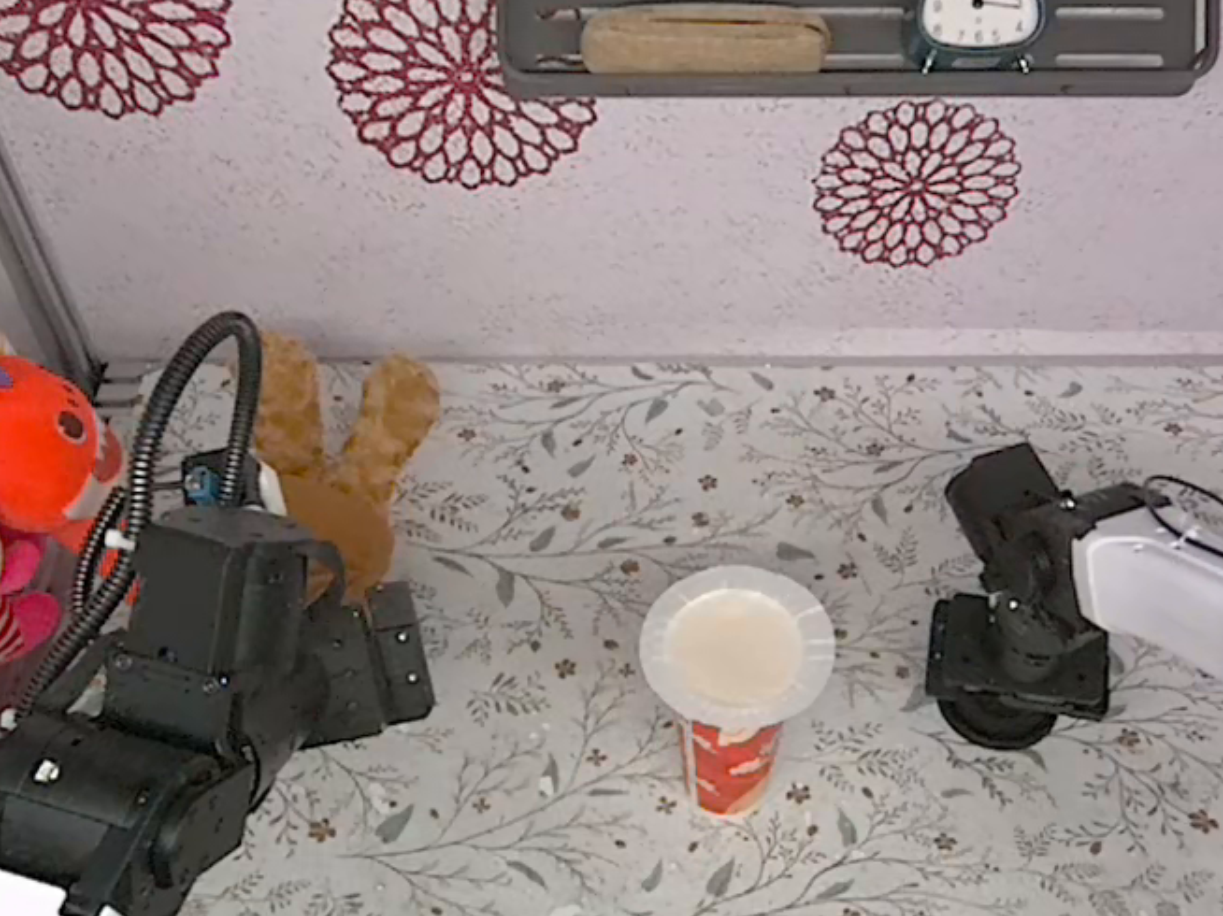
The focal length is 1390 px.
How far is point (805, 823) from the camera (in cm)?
96.4
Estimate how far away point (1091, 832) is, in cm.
96.1
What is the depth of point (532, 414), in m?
1.21
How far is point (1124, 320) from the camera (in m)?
1.26
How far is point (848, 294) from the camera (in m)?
1.24
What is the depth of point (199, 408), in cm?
121.5
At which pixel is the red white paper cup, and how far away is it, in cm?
(732, 772), 89.9 cm
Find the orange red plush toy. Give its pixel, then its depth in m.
(6, 423), 0.888 m
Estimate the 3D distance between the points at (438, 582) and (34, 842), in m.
0.62
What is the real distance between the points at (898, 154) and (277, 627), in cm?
74.4
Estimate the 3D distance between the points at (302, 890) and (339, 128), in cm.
57.7
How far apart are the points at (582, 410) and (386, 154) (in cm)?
26.8
